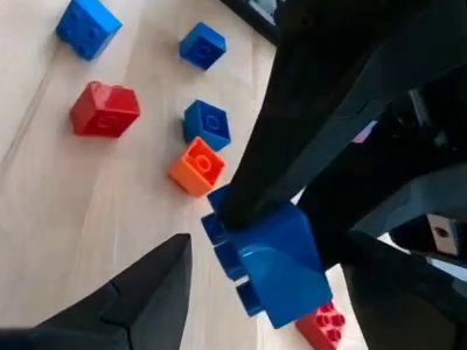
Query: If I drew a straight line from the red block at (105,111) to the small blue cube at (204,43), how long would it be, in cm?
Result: I'd say 15.0 centimetres.
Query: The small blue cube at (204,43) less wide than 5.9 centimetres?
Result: Yes
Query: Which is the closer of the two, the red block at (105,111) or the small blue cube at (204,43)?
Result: The red block, it seems.
